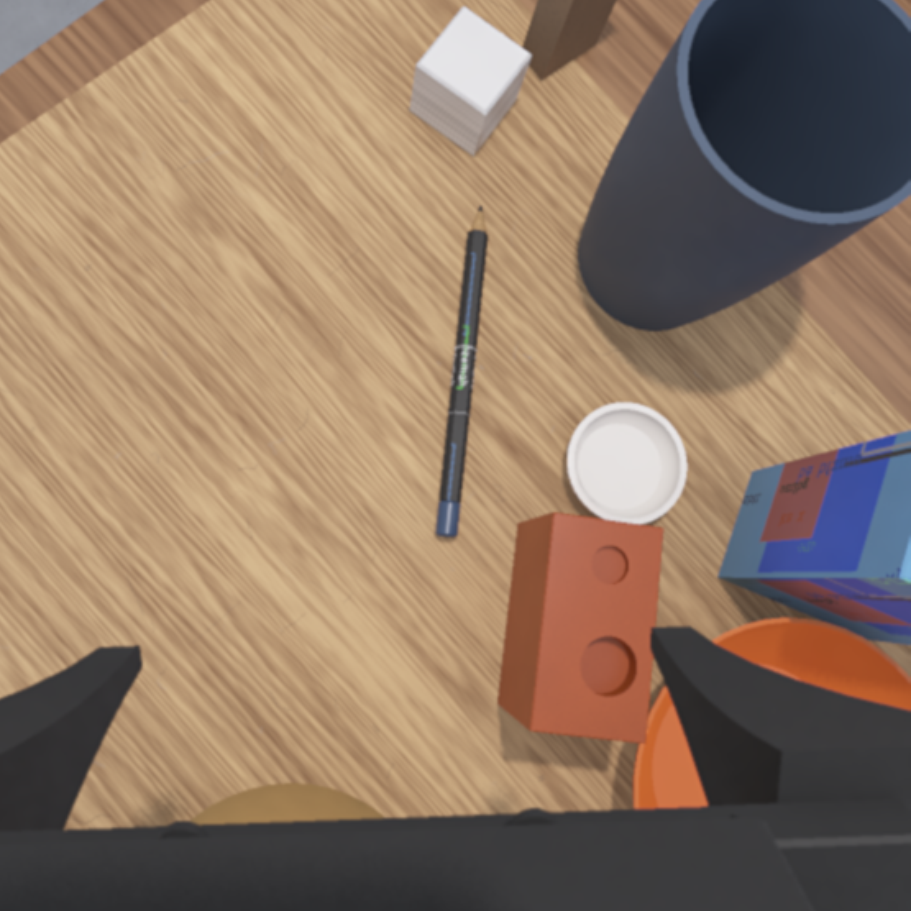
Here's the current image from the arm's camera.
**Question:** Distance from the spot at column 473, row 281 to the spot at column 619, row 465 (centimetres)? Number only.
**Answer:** 9.8

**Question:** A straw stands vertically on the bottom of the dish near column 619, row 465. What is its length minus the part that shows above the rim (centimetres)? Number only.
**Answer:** 1.0

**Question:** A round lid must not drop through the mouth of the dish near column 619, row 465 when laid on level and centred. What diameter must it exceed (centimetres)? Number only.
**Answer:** 4.5

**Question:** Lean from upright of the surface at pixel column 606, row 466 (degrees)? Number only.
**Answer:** 90

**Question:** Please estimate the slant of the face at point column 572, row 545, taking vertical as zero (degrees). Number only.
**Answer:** 90

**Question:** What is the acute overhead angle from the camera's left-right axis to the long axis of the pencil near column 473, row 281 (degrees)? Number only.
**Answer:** 84

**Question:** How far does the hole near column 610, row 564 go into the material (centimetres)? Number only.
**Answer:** 0.4

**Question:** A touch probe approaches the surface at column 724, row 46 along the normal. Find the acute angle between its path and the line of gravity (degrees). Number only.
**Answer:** 89

